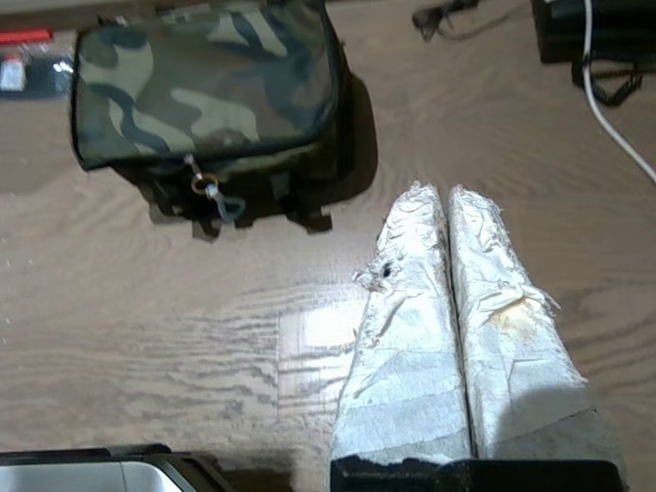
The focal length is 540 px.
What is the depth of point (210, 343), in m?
0.686
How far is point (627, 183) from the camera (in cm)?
70.9
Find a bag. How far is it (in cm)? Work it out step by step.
Position in the image: (212, 97)
Opposite edges: (73, 134), (347, 94)
Apparent size = sqrt((347 - 73)**2 + (134 - 94)**2) = 277 px
Physical size ~ 31.3 cm
Distance from the camera = focal length * physical size / apparent size = 540 * 31.3 / 277 = 61.0 cm
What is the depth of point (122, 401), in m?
0.670
